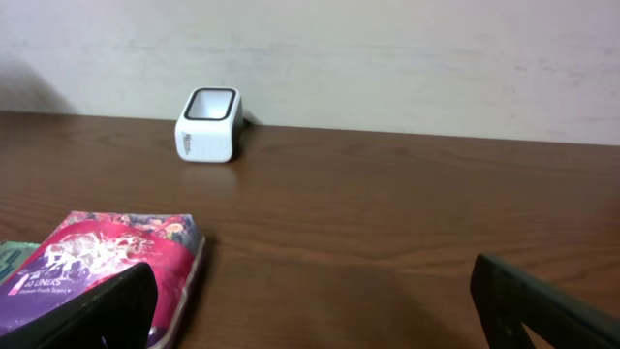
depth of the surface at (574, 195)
16.8 inches
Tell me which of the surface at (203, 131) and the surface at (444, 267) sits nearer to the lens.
The surface at (444, 267)
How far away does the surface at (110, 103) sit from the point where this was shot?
25.6 inches
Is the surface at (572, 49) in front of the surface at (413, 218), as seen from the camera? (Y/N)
N
